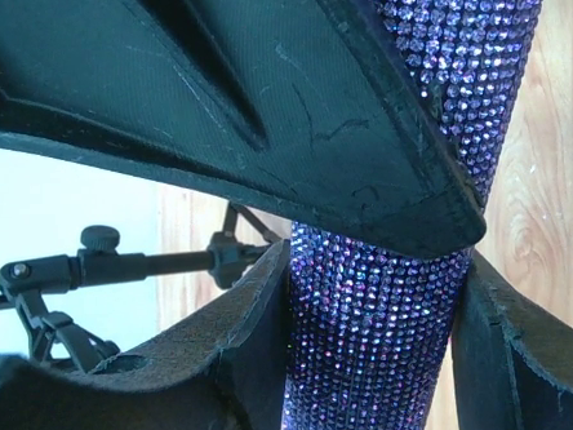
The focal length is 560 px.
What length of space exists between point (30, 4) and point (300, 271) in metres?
0.064

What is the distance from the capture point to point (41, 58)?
0.278 feet

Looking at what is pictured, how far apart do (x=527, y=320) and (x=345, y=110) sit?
0.156 ft

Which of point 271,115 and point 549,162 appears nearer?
point 271,115

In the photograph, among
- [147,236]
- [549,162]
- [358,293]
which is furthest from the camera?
[147,236]

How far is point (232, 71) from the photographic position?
78 millimetres

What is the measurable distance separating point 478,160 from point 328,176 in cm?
2.6

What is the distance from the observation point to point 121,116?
8.7 cm

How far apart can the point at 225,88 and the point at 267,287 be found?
0.047 metres

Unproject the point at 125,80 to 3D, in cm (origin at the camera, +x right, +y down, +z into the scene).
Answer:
(-2.2, -1.9, 8.4)

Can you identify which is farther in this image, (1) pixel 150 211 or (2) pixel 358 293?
(1) pixel 150 211

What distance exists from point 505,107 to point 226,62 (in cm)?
4.4

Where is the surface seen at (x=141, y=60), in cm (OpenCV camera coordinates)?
(-2.0, -2.2, 8.1)

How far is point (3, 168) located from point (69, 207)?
0.252ft

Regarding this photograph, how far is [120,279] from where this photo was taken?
1.209ft

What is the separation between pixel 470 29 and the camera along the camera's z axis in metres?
0.077

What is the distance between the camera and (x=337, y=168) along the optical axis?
8.2 centimetres

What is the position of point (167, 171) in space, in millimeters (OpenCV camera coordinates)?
(-18, -7, 88)

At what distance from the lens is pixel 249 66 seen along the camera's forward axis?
77 mm

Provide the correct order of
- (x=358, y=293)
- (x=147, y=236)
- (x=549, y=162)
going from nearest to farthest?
(x=358, y=293)
(x=549, y=162)
(x=147, y=236)

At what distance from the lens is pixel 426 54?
0.079 meters

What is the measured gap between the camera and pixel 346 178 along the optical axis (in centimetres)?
8.3
